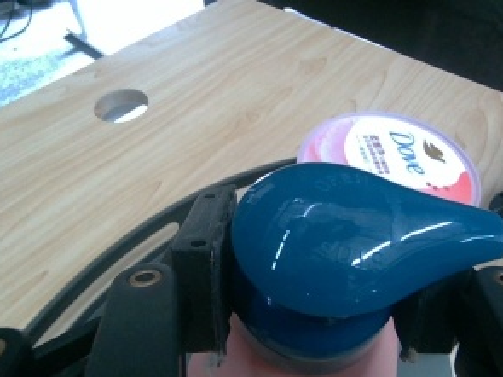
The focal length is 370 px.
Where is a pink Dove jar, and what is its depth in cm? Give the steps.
Location: (399, 154)
Endpoints: (314, 130), (475, 170)
Size in the image = √((475 − 314)² + (170 − 130)²) = 166 px
Actual size ≈ 9.0 cm
Distance = focal length × actual size / size in the image = 370 × 9.0 / 166 = 20.1 cm
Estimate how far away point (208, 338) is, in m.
0.08
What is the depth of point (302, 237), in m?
0.08
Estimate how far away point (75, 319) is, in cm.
21.2
